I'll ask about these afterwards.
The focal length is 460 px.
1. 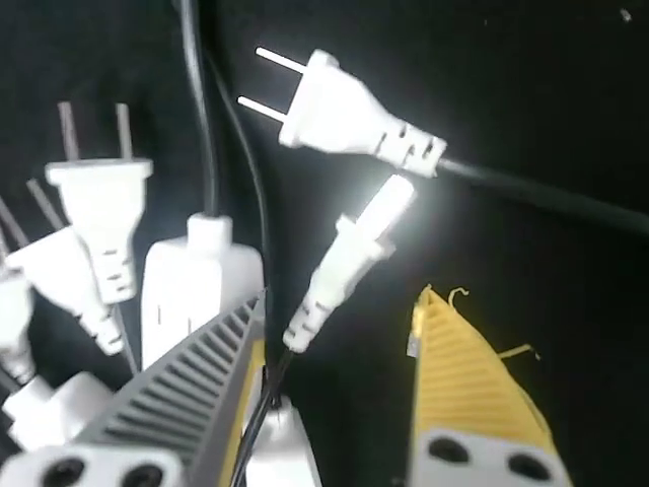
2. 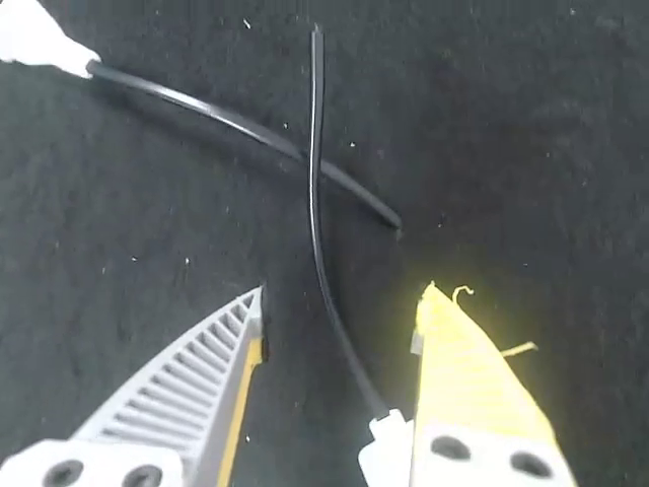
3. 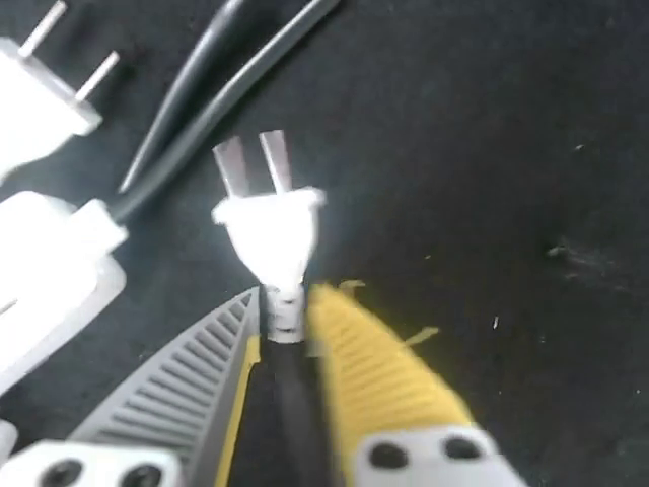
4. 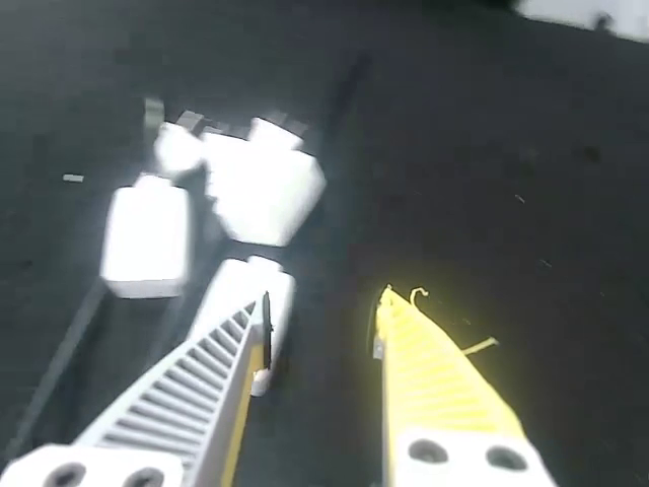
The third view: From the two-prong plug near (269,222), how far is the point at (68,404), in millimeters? About 75 millimetres
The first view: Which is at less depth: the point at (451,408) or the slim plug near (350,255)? The point at (451,408)
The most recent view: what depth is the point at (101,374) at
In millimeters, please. About 182 millimetres
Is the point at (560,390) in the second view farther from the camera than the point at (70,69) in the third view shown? Yes
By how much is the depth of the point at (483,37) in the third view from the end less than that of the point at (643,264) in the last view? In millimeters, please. 37 millimetres
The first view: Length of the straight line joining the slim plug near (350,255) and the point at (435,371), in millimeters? About 39 millimetres
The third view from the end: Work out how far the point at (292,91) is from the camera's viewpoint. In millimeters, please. About 189 millimetres
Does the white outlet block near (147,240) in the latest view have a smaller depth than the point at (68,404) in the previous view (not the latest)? No
